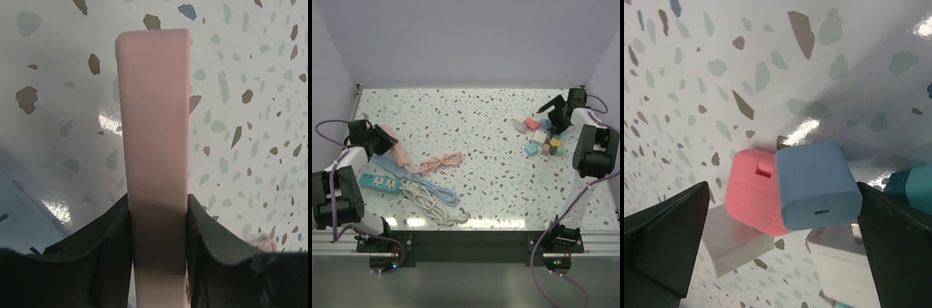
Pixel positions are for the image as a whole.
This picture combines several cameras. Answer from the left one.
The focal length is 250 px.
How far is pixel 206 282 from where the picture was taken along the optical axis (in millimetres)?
69

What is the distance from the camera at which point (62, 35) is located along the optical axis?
166 mm

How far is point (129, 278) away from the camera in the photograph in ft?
0.416

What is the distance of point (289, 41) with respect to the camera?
11.39 inches

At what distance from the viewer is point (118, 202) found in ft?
0.410

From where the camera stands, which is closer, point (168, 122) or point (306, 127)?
point (168, 122)

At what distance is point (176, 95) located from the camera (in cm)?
9.5

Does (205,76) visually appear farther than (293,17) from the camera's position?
No

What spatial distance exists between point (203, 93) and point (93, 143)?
0.372 feet

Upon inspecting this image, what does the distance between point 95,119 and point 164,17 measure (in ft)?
0.329

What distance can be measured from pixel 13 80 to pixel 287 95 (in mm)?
296

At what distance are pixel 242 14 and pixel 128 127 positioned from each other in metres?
0.217

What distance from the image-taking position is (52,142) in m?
0.175

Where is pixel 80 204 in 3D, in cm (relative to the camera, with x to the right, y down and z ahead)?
(-5.5, 3.8, 19.2)

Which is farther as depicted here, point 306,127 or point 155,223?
point 306,127

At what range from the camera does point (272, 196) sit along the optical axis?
32.9cm

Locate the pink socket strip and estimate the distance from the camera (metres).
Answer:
(156, 115), 0.098 metres

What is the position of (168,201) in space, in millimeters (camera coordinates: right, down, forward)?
(7, 21, 112)
